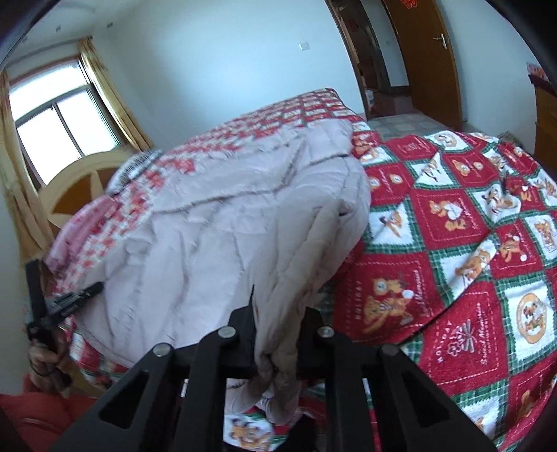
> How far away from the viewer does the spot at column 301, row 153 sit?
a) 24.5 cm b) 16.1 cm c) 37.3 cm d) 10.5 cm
c)
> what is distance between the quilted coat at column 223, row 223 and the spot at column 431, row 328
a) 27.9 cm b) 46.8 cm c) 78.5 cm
a)
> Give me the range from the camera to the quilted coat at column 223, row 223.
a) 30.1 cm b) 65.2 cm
a)
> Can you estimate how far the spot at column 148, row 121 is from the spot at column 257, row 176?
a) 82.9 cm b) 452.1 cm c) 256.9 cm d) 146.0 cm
c)
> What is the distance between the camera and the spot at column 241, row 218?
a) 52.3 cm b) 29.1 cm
b)
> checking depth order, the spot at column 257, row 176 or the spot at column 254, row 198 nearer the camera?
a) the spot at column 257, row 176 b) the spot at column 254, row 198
b)
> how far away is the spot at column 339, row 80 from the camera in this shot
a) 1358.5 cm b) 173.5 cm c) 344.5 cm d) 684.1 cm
b)
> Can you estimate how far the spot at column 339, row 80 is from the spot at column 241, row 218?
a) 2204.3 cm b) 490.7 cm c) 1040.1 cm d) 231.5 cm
d)
